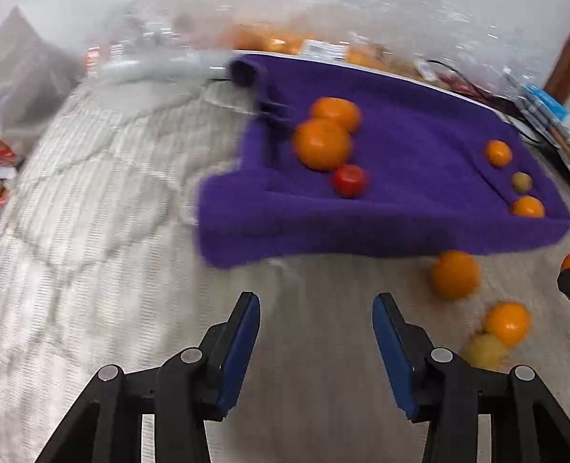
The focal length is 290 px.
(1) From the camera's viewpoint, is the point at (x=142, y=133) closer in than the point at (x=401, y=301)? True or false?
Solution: False.
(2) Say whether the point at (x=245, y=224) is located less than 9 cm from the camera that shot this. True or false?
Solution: False.
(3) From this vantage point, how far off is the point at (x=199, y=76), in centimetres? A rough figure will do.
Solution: It's about 28 cm away.
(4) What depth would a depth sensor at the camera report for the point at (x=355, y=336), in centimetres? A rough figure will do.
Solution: Roughly 15 cm.
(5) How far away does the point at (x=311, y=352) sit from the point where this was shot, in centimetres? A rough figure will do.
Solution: About 14 cm.
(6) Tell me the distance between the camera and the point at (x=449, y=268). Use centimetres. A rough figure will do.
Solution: About 16 cm from the camera.
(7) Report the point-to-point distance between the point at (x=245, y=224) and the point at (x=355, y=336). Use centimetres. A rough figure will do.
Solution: My estimate is 8 cm.
